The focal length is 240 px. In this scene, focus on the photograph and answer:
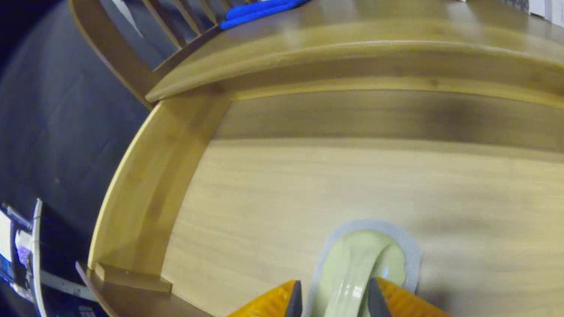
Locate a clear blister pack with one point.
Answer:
[354,295]

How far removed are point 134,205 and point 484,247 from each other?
13.36 inches

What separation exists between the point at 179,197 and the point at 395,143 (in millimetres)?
263

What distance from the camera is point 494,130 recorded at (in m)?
0.168

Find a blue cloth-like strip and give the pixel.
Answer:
(267, 7)

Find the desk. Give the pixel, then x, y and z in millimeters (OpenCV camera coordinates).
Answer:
(405, 27), at (80, -116, 134)

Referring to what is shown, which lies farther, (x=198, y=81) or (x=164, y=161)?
(x=164, y=161)

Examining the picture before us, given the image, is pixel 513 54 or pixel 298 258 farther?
pixel 298 258

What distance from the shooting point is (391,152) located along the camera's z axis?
0.205m

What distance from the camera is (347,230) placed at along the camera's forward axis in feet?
0.566

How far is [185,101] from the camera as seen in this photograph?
28.9cm

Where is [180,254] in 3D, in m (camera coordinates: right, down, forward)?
(-0.126, 0.121, 0.243)

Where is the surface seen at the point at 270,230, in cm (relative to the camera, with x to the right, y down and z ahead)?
(-1.2, 7.4, 21.0)

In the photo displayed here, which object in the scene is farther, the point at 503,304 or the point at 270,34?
the point at 270,34

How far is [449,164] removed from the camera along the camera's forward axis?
0.172 m

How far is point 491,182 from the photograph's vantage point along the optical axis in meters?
0.145

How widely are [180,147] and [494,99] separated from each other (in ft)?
1.261

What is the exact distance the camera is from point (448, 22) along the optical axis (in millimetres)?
126

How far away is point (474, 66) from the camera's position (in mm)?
173

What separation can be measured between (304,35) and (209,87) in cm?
18.7
